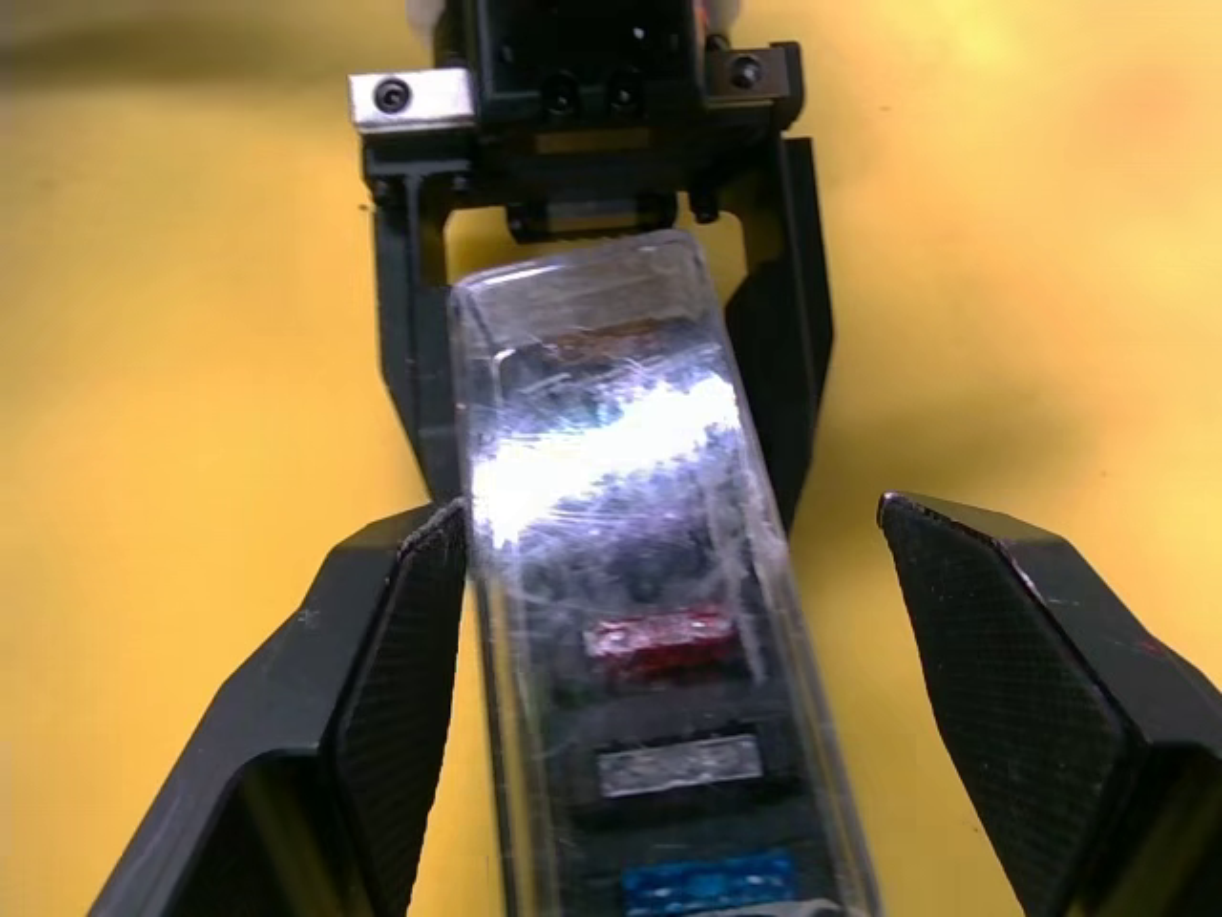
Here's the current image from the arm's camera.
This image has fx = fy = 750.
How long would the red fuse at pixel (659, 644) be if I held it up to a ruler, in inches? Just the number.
0.7
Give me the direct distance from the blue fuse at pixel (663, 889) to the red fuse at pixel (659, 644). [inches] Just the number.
1.1
